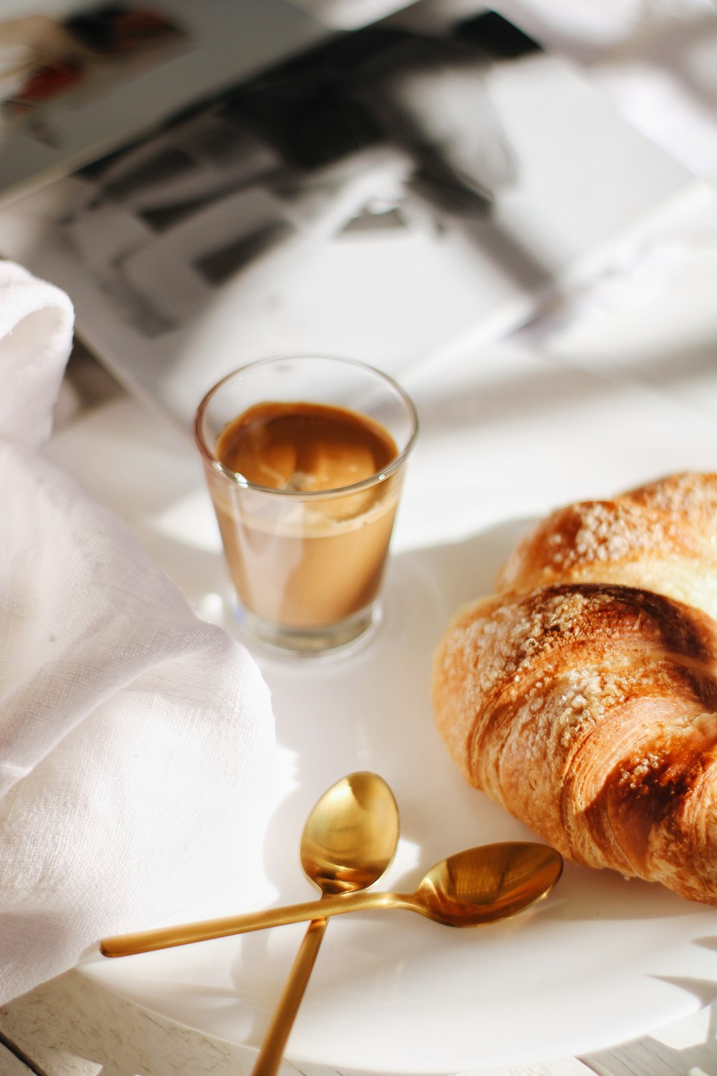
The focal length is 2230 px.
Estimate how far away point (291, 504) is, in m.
0.67
